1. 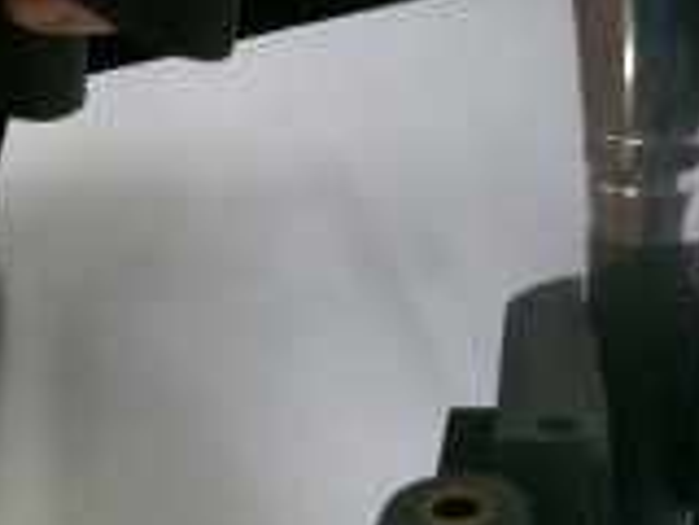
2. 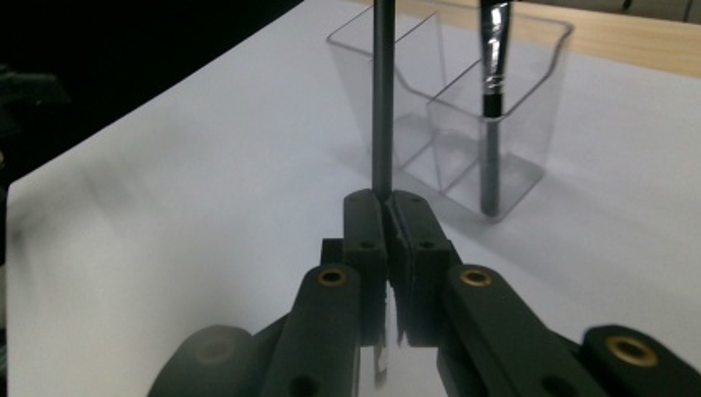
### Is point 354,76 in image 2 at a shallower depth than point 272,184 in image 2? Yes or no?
Yes.

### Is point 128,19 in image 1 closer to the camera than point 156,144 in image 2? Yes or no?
Yes.

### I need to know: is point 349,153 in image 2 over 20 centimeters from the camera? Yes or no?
Yes.

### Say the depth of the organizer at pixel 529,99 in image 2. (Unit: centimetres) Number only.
16.8

